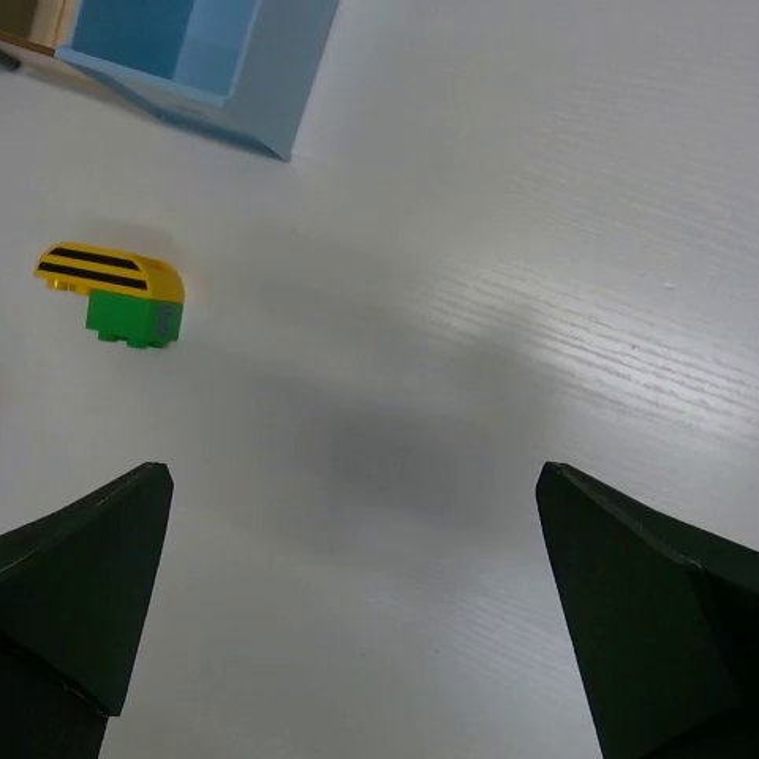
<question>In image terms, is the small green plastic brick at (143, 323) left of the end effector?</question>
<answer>Yes.</answer>
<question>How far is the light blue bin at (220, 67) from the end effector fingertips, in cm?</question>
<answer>23.8 cm.</answer>
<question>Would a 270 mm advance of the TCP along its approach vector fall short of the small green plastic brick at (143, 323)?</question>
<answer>No.</answer>
